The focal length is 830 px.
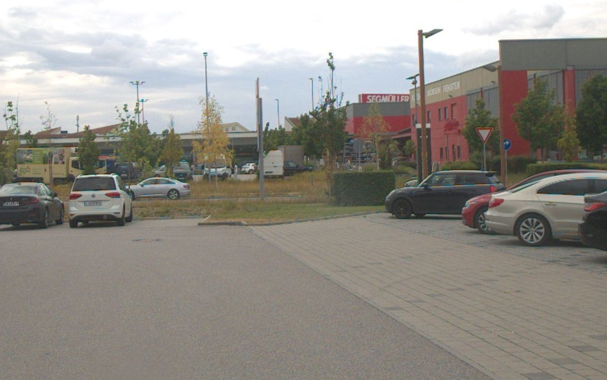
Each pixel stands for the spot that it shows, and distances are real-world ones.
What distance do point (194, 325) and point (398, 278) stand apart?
4.62 metres

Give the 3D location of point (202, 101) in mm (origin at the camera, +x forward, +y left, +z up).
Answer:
(63774, 7863, 6502)

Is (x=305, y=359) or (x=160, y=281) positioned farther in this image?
(x=160, y=281)

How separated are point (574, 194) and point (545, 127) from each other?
171 feet

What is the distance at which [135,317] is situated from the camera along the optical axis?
862 cm

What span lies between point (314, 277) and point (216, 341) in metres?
4.90

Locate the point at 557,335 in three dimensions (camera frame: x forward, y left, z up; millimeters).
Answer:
(7862, -2333, -1277)

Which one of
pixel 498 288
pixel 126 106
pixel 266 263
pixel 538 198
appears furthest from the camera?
pixel 126 106

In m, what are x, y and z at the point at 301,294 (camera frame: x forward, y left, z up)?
(10.56, 0.03, -1.26)

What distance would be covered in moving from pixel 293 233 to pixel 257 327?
12717mm

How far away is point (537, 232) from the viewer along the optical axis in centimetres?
1689

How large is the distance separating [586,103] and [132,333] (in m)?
65.9

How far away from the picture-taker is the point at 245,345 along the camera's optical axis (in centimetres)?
735

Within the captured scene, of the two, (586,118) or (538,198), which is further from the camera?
(586,118)

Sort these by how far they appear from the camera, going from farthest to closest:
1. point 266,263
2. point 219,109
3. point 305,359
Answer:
point 219,109, point 266,263, point 305,359

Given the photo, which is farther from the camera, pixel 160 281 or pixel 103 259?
pixel 103 259

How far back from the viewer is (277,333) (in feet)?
25.6

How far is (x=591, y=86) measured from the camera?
68.7m

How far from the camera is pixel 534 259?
1425cm

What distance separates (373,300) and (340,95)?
25.9 meters

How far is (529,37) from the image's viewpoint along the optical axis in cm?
7589

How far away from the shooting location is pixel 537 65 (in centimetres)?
7649

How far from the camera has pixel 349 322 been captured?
8.61 m
